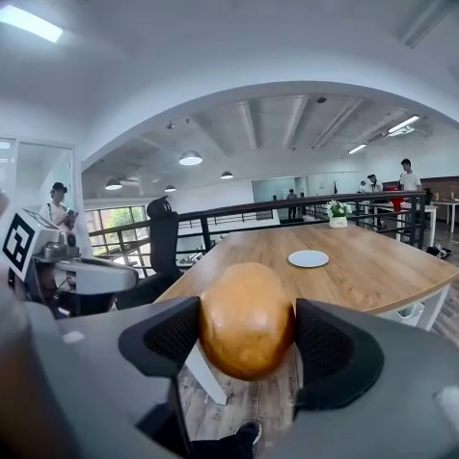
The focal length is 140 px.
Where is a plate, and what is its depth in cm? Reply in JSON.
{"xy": [308, 258], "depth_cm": 54.0}
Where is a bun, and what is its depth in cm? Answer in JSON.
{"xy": [248, 318], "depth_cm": 7.3}
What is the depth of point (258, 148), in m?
6.17
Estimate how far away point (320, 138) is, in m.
5.03
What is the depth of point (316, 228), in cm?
102.8
